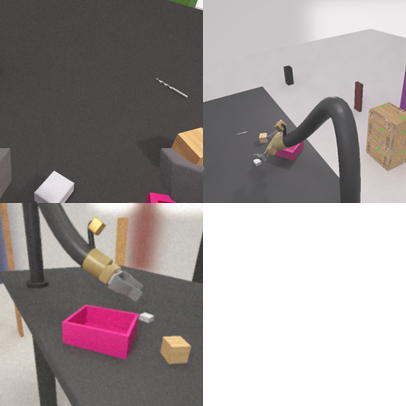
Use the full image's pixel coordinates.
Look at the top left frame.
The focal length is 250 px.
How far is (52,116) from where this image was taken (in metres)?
0.310

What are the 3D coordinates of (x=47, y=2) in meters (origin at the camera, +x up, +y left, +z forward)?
(0.279, 0.151, 0.675)

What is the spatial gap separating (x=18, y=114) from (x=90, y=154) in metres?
0.107

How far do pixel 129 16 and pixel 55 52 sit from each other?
29.1 centimetres

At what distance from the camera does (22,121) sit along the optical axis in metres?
0.296

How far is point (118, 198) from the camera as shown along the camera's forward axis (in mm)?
235

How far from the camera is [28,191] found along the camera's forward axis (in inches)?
8.91

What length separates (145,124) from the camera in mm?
322

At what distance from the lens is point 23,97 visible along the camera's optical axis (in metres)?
0.333

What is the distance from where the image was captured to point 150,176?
0.855 ft

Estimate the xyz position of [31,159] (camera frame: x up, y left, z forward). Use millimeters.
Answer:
(-61, 73, 254)

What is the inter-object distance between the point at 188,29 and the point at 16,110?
495 mm

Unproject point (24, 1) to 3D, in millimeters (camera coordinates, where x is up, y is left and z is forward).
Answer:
(274, 213, 656)

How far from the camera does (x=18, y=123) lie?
293mm

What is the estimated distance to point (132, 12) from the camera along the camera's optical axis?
0.686 meters

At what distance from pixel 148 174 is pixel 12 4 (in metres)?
0.571

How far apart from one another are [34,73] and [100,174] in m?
0.205

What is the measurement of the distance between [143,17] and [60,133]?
48.0 cm
